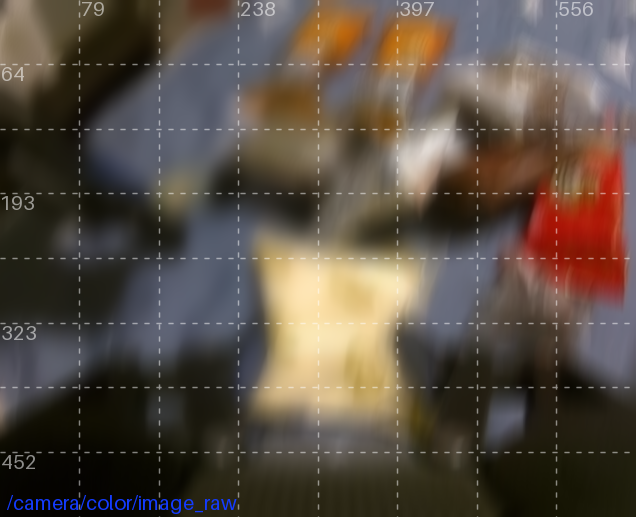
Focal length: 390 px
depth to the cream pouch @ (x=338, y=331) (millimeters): 132
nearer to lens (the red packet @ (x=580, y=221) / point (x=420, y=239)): red packet @ (x=580, y=221)
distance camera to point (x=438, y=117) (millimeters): 170
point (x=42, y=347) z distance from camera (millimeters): 188
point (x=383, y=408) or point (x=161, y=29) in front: point (x=383, y=408)
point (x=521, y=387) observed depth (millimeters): 81
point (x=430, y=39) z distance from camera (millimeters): 234
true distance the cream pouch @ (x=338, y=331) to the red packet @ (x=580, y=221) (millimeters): 115
